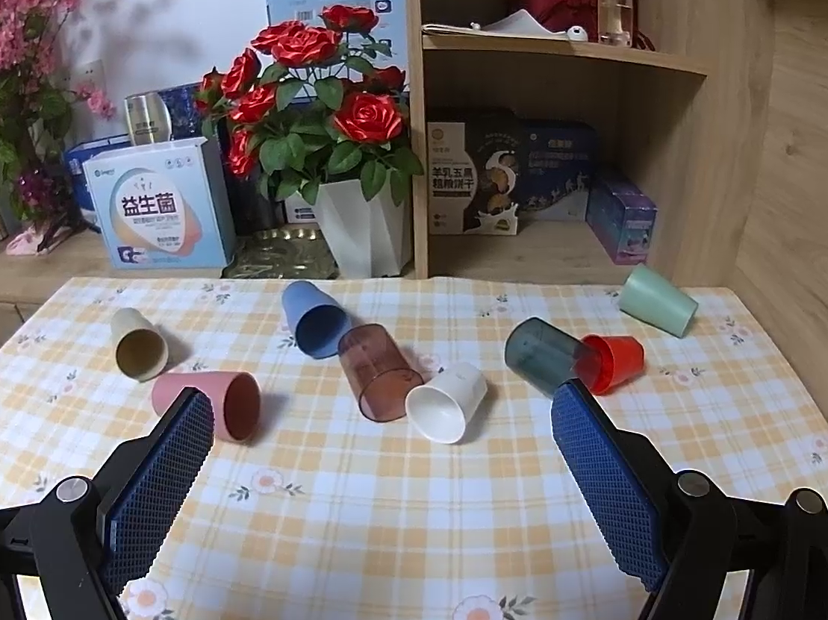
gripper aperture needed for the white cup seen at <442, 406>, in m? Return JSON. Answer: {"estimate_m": 0.084}
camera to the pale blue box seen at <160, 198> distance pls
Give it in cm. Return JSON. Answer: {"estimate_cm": 76.8}
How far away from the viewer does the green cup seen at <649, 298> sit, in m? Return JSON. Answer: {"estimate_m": 0.546}
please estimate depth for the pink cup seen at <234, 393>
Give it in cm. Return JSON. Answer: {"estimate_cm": 44.6}
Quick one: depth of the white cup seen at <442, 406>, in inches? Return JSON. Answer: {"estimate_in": 17.2}
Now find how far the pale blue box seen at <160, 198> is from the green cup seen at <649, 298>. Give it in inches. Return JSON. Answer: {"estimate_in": 32.0}
